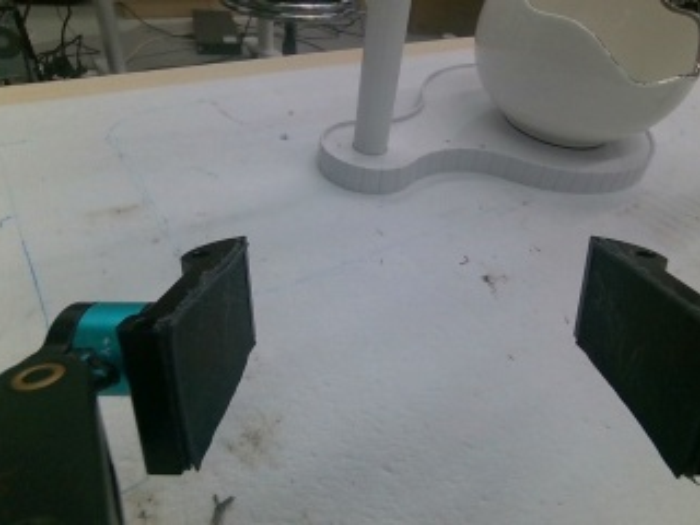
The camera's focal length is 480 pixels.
Query: Which one is more distant from the lens: the bowl @ (587, 71) or the point at (125, 47)?
Result: point at (125, 47)
Query: Depth of the point at (27, 42) minus depth of the point at (342, 442), in cm? Just the number.
Result: 117.3
Query: depth from camera for the point at (73, 40)
Measure in cm. Just the number.
Result: 182.2
Query: How far away does the point at (327, 71) sit from the point where this was shot, in cm? Just the number.
Result: 38.8
Query: At what distance from the camera does the point at (259, 416) appear, in cm? Just the number.
Result: 16.1
